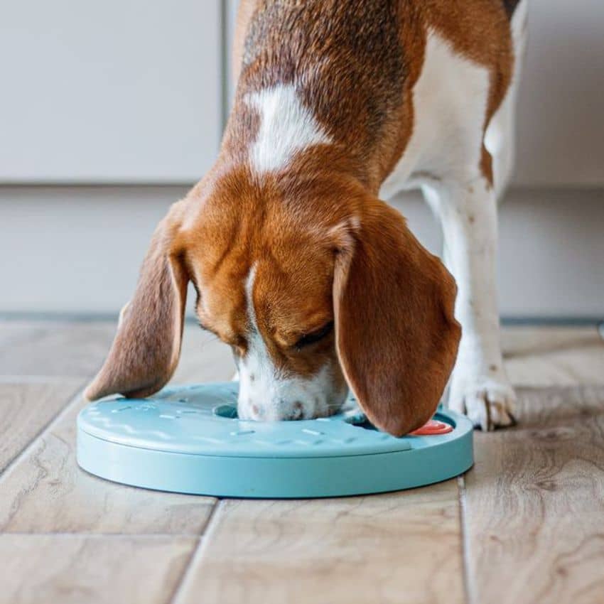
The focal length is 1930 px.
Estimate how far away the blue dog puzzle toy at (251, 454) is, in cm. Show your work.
Opposite edges: (76, 439), (472, 439)
True span ≈ 23.5 cm
Span in the image = 472 - 76 = 396 px
Distance from the camera = focal length * true span / span in the image = 1930 * 23.5 / 396 = 114.5 cm
